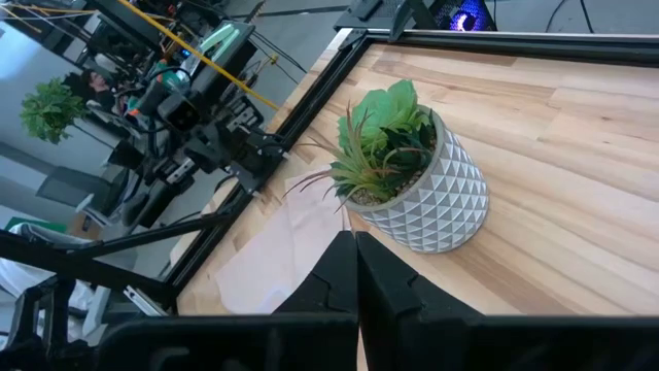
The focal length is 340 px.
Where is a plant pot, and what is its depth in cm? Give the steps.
Location: (434, 216)
Edge pixels: (391, 236), (469, 157)
Span in the image = √((469 - 391)² + (236 - 157)²) = 111 px
True span ≈ 11.4 cm
Depth = focal length · true span / span in the image = 340 · 11.4 / 111 = 34.9 cm
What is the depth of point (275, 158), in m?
0.728
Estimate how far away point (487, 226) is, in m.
0.366
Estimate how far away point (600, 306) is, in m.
0.272
